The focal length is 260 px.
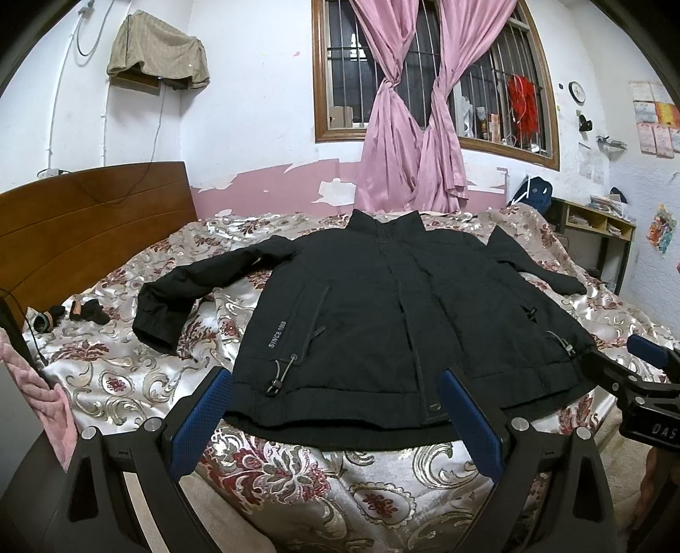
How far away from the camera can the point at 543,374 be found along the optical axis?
9.10 inches

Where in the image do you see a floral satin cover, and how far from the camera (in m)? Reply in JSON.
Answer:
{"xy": [340, 489], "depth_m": 0.208}

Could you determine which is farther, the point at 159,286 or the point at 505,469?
the point at 159,286

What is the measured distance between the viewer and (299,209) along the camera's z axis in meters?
1.528

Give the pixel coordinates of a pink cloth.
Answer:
(38, 383)

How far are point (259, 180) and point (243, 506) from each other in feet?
5.293

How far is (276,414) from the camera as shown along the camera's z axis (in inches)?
9.43

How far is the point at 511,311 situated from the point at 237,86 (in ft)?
5.958

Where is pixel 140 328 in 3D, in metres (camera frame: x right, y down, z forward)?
(-0.356, 0.057, 0.378)

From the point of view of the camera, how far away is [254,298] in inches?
17.78

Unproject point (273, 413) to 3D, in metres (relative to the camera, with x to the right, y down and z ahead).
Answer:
(-0.063, 0.117, 0.241)

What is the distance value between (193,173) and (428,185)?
1.496 m

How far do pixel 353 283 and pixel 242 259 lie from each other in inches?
9.64

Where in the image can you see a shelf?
(595,226)

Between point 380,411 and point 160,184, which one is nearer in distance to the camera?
point 380,411

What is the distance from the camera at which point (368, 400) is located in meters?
0.246

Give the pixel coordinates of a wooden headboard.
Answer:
(85, 221)

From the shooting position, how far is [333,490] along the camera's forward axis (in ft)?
0.680

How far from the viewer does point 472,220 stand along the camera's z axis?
4.153ft

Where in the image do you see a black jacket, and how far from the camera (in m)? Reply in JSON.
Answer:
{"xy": [383, 306], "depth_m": 0.379}

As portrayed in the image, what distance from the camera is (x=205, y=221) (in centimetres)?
137.0
